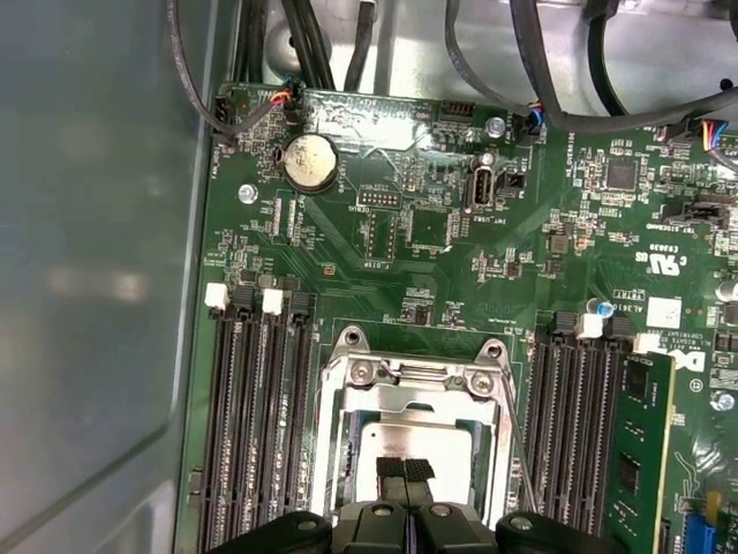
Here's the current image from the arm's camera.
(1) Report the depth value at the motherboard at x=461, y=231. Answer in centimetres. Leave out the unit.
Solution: 18.0
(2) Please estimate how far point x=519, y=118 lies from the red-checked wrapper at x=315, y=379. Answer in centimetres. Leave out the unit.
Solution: not in this picture
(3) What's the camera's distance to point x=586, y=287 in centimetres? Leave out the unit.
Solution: 18.0
